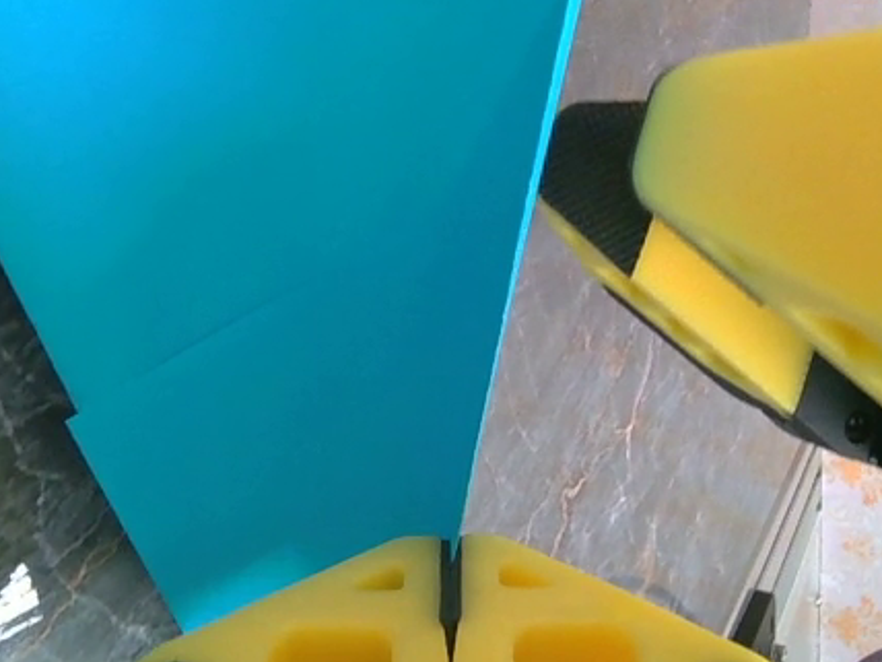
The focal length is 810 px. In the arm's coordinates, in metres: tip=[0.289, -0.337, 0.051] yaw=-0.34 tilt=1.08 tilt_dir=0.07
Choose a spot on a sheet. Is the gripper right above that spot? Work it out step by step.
Sheet: at (242, 153)
Going straight down, the gripper lands at: (363, 555)
Gap right in the image ≈ -0.015 m
Gap up in the image ≈ 0.049 m
Image right, in the arm's axes = (cos(yaw), sin(yaw)) = (cos(-0.34), sin(-0.34)) = (0.943, -0.333)
Image up, in the arm's axes = (-sin(yaw), cos(yaw)) = (0.333, 0.943)
Move = gap right × image right + gap up × image up = -0.015 × (0.943, -0.333) + 0.049 × (0.333, 0.943) = (0.002, 0.051) m
New position = tip + move = (0.289, -0.337) + (0.002, 0.051) = (0.291, -0.286) m
Length of the move = √(0.002² + 0.051²) = 0.051 m
Lined up (within 0.02 m)? 0.051 ≥ 0.02, so no
